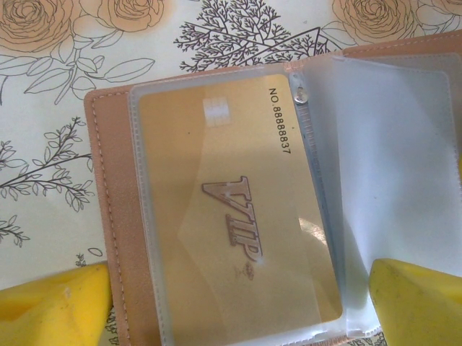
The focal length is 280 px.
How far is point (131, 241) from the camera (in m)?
0.09
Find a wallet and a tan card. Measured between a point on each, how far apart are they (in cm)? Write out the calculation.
Wallet: at (236, 191), depth: about 9.5 cm
Tan card: at (240, 231), depth: about 9.2 cm
Offset across the image: about 1.3 cm
Depth offset = 9.5 - 9.2 = 0.3 cm
Distance = sqrt(offset across the image^2 + depth offset^2) = sqrt(1.3^2 + 0.3^2) = 1.3 cm
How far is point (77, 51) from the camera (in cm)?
11.2
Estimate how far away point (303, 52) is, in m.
0.12
